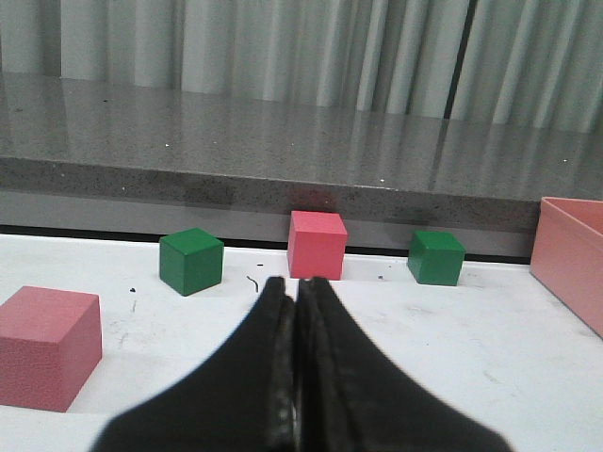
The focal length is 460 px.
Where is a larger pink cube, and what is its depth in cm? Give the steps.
Location: (45, 344)
Edges: (51, 288), (51, 410)
Size in the image = 410 - 288 = 122 px
Physical size ≈ 8.6 cm
Distance = focal length * physical size / size in the image = 460 * 8.6 / 122 = 32.4 cm
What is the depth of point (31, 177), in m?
0.53
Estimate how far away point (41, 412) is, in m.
0.32
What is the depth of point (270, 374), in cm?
7.3
